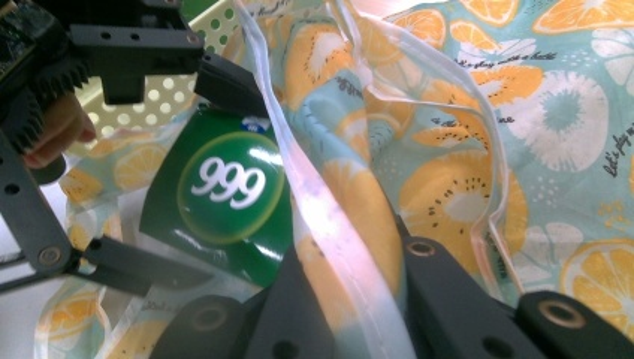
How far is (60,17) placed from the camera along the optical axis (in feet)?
0.420

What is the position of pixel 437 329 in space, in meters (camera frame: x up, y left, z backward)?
(-0.025, -0.020, -0.053)

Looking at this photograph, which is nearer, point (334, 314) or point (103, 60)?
point (334, 314)

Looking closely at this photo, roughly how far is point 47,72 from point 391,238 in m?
0.140

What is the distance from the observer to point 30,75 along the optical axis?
0.392 feet

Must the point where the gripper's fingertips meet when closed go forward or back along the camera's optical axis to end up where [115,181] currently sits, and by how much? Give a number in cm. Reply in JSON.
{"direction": "forward", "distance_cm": 6.2}

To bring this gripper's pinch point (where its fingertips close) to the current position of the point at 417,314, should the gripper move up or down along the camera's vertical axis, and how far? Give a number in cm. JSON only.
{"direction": "down", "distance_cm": 1.9}

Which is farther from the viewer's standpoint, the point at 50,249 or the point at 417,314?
the point at 50,249

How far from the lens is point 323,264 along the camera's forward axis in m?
0.064

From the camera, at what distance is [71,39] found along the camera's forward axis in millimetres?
123

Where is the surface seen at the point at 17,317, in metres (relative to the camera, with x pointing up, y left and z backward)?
(-0.106, 0.228, -0.247)

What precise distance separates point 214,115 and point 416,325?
13.8 centimetres

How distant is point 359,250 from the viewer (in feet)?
0.213

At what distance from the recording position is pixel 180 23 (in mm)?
153

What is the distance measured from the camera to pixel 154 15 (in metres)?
0.147

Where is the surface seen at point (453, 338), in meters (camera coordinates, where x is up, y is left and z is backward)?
(-0.024, -0.021, -0.049)

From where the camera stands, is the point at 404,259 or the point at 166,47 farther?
the point at 166,47

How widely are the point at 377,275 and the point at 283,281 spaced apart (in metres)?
0.019

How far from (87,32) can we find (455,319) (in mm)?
156

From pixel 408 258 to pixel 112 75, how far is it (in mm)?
139

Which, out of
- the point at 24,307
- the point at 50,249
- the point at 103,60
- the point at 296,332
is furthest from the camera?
the point at 24,307

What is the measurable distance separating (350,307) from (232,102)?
0.120 m

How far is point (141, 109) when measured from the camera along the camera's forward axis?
0.261 metres

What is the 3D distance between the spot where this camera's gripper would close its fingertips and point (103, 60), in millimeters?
110

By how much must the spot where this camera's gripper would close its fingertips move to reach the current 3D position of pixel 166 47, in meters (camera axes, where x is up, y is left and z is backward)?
(0.063, 0.072, -0.025)

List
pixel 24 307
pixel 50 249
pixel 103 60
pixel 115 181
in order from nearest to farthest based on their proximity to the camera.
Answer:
pixel 50 249
pixel 103 60
pixel 115 181
pixel 24 307

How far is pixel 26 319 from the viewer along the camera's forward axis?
24.3cm
